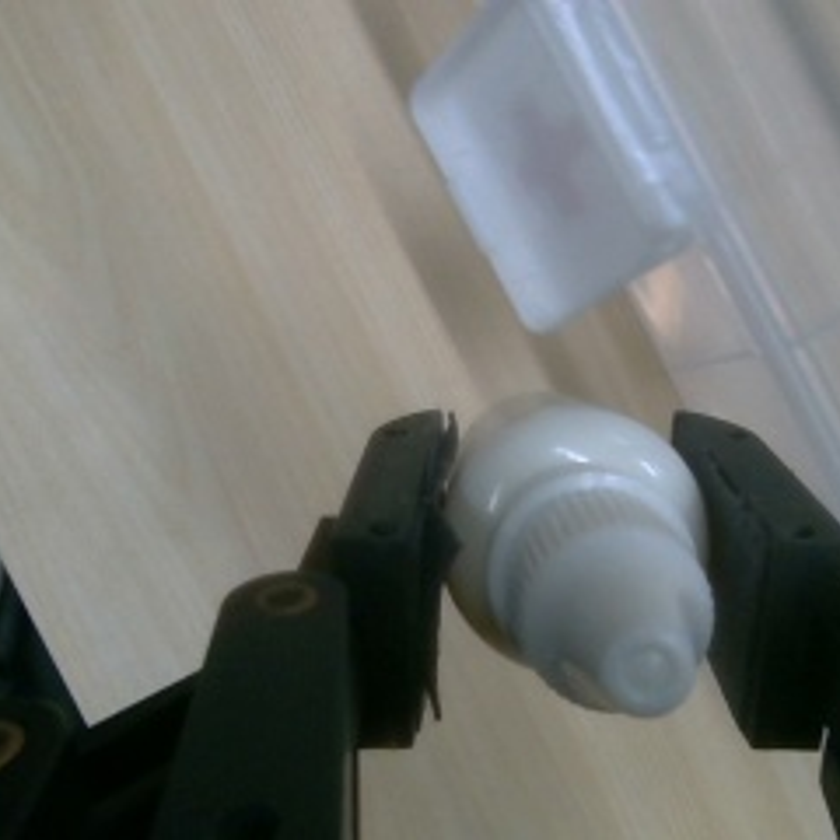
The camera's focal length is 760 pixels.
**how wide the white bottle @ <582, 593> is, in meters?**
Just about 0.027 meters.

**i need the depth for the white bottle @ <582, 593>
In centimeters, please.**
7.1 centimeters.

